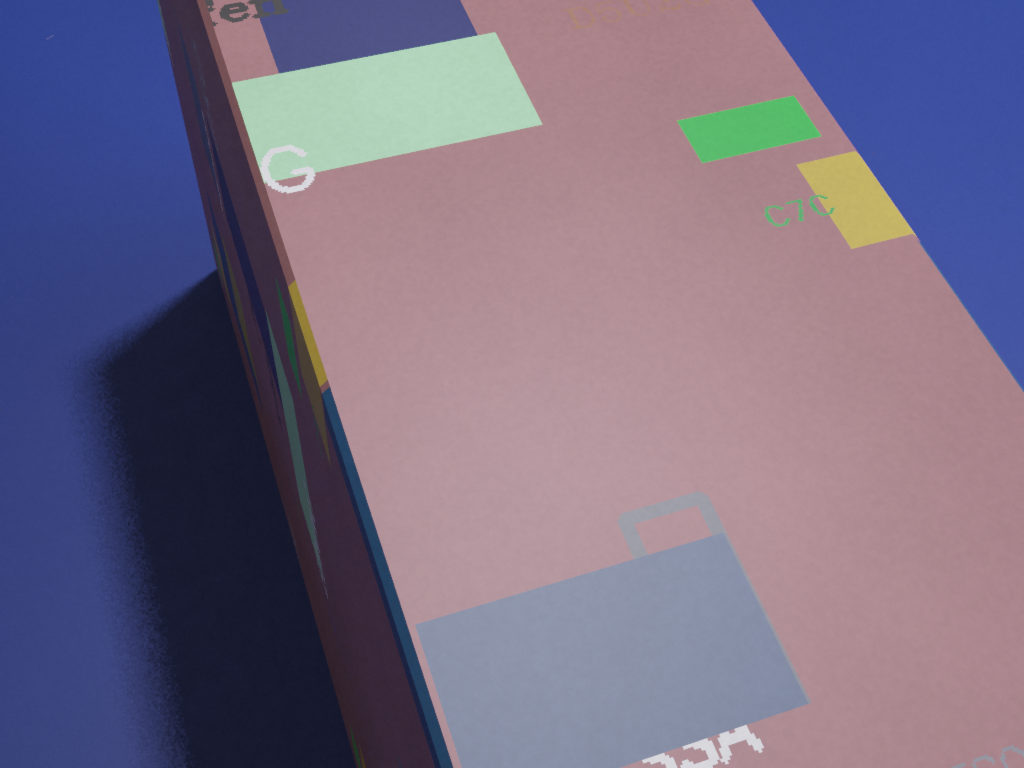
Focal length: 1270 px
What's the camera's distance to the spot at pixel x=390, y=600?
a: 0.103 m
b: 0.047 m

a

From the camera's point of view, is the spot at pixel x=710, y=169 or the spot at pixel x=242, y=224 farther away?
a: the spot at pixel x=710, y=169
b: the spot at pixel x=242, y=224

b

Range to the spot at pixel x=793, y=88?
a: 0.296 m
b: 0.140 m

b

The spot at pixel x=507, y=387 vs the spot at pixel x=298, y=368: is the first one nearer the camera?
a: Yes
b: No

a

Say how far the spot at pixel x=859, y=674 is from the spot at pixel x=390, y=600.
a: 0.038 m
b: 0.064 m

a

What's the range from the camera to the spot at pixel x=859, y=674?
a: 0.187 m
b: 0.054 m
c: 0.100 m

c

